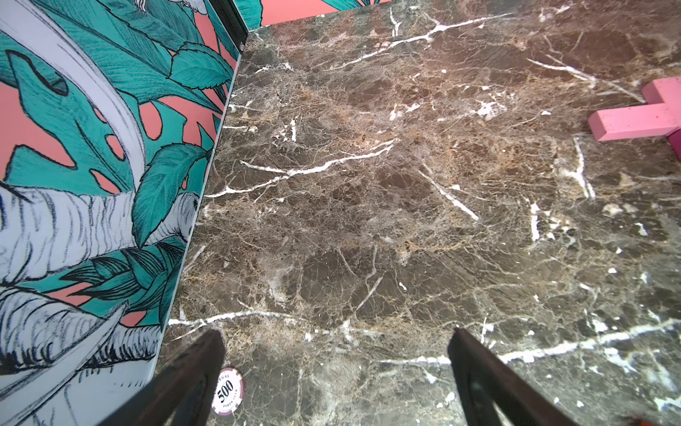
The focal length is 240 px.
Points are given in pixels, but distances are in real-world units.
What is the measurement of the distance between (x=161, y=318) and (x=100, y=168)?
202 mm

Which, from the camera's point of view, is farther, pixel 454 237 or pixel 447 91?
pixel 447 91

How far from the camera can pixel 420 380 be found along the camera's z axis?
0.223 m

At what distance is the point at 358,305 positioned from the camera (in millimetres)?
258

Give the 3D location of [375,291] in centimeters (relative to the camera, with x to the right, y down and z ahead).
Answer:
(4.4, 8.7, 25.9)

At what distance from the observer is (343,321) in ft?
0.838

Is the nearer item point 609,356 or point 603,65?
point 609,356

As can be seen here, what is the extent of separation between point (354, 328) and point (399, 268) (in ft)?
0.252

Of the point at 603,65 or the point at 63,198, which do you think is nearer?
the point at 63,198

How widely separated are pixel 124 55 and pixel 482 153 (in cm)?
46.0

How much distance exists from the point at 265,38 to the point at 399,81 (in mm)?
288

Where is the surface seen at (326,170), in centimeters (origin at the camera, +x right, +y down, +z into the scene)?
(-1.1, -4.6, 32.8)

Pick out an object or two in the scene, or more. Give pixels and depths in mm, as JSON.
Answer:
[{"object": "poker chip", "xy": [227, 391], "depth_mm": 254}]

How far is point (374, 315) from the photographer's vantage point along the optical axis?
0.824 ft

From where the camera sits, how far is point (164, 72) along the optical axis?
354 millimetres

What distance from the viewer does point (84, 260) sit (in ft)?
0.836

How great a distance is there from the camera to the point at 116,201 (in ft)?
0.936

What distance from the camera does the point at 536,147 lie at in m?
0.277
